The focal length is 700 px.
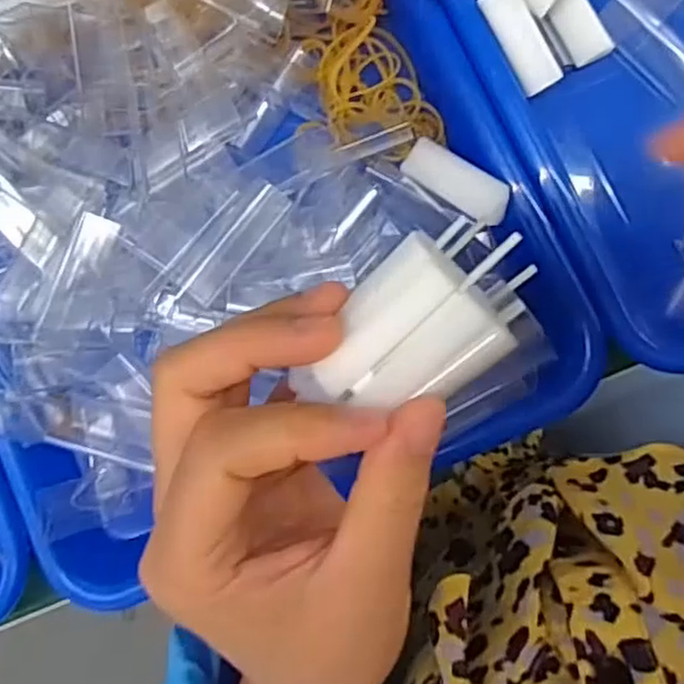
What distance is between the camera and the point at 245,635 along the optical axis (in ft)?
0.642

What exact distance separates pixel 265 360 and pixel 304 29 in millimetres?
184

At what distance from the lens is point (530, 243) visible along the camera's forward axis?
0.918 ft

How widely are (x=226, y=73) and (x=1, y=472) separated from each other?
195 mm

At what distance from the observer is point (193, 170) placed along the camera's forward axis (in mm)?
280

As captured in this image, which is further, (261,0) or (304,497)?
(261,0)

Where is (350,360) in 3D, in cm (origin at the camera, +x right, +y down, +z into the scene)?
(0.2, 0.3, 19.0)

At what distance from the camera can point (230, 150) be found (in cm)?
29.0

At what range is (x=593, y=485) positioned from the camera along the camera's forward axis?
0.288m

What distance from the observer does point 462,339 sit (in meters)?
0.186

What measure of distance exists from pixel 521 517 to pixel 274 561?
13.0 centimetres

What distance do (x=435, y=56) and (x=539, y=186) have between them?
7.2 centimetres

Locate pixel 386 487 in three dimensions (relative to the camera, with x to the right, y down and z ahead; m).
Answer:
(0.011, 0.035, 0.188)

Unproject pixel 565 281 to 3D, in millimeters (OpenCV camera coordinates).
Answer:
(88, -27, 279)

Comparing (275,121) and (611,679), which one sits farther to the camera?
(275,121)

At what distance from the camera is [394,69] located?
29.6 cm

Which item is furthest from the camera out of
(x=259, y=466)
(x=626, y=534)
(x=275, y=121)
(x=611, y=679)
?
(x=275, y=121)

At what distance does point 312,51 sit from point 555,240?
0.134m

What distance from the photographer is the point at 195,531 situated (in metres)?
0.180

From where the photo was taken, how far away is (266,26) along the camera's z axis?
292 millimetres

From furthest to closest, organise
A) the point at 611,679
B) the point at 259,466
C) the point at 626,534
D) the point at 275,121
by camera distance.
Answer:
the point at 275,121 > the point at 626,534 > the point at 611,679 > the point at 259,466

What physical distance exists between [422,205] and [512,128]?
0.160 feet
